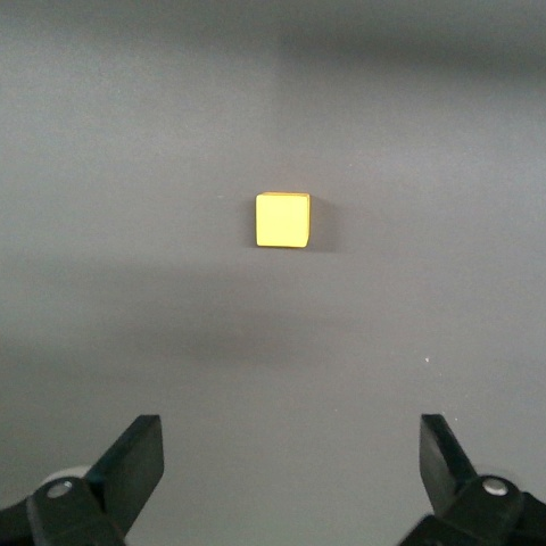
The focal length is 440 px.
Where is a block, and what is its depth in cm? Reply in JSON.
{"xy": [281, 213], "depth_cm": 43.1}
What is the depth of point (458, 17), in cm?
43.2
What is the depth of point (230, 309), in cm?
51.0
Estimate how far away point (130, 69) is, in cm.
45.6
